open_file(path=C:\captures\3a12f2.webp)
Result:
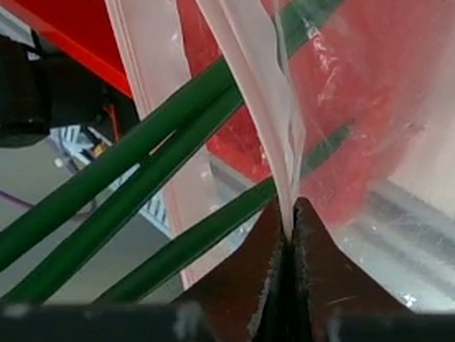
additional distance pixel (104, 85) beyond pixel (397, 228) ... 14.3 centimeters
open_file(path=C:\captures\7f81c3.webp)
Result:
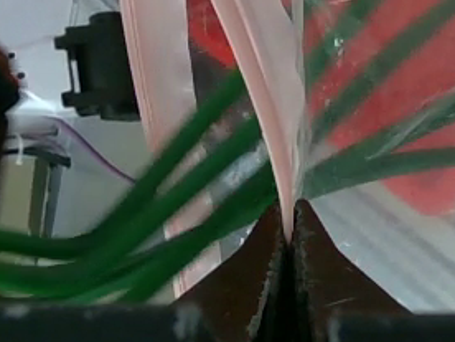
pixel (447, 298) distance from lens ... 44.9 centimeters
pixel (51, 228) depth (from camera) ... 99.1 centimeters
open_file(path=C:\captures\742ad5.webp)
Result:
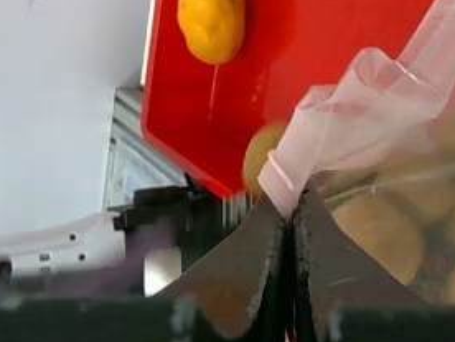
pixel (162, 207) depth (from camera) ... 57.9 centimeters
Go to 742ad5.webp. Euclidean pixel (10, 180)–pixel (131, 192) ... 15.2 centimeters
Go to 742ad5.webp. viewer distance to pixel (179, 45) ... 64.9 centimeters
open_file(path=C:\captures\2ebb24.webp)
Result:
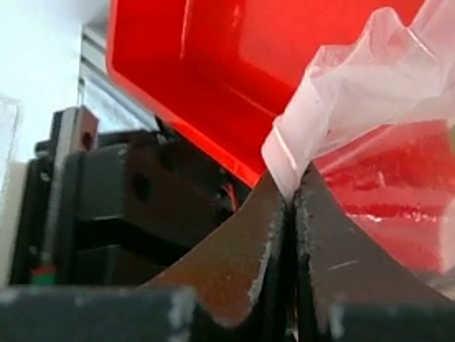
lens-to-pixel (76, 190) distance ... 17.3 centimeters
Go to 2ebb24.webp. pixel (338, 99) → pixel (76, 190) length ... 7.2 centimeters
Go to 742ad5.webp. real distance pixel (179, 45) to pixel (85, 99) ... 25.0 centimeters
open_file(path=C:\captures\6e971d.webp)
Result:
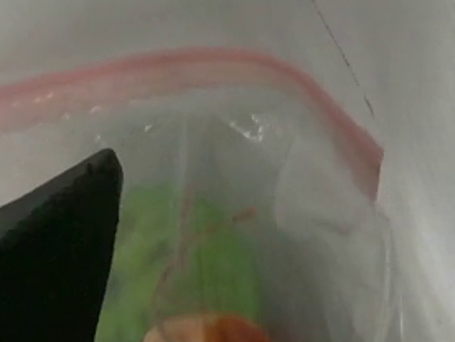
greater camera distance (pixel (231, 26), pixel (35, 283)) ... pixel (231, 26)
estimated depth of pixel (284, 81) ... 24.0 centimeters
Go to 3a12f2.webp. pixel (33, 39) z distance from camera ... 63.3 centimeters
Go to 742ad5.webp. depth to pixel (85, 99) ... 85.4 centimeters
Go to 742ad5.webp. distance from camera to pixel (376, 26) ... 50.2 centimeters
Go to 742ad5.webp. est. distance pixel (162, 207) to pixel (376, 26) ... 24.4 centimeters
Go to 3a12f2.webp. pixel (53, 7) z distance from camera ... 53.5 centimeters
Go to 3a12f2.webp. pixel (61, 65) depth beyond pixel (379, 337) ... 52.4 centimeters
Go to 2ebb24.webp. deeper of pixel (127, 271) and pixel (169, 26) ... pixel (169, 26)
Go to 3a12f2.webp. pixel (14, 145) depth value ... 54.9 centimeters
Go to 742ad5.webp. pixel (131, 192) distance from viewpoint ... 87.1 centimeters
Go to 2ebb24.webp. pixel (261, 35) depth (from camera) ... 55.2 centimeters
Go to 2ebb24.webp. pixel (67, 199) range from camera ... 17.2 centimeters
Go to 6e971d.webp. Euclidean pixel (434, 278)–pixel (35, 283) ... 17.6 centimeters
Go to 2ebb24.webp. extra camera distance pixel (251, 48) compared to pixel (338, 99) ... 40.5 centimeters
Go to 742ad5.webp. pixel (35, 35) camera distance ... 77.9 centimeters
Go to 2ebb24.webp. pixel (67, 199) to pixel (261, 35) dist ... 40.7 centimeters
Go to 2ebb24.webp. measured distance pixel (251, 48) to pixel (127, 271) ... 42.1 centimeters
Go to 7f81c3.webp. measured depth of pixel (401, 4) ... 35.4 centimeters
